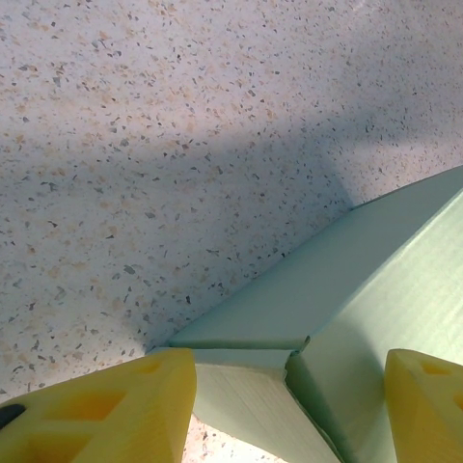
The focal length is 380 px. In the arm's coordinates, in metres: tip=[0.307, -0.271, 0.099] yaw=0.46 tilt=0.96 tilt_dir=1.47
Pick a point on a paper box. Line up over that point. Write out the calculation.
Paper box: at (409, 261)
Where the gripper would land: (288, 368)
Gap right in the picture ≈ 0.040 m
Gap up in the picture ≈ 0.031 m
Picture right, in the arm's axes = (cos(yaw), sin(yaw)) = (cos(0.46), sin(0.46)) = (0.896, 0.444)
Picture up, in the arm's axes = (-sin(yaw), cos(yaw)) = (-0.444, 0.896)
Move = gap right × picture right + gap up × picture up = 0.040 × (0.896, 0.444) + 0.031 × (-0.444, 0.896) = (0.022, 0.046) m
New position = tip + move = (0.307, -0.271) + (0.022, 0.046) = (0.329, -0.225) m
Distance to move = √(0.022² + 0.046²) = 0.051 m
Already lined up (within 0.02 m)? 0.051 ≥ 0.02, so no
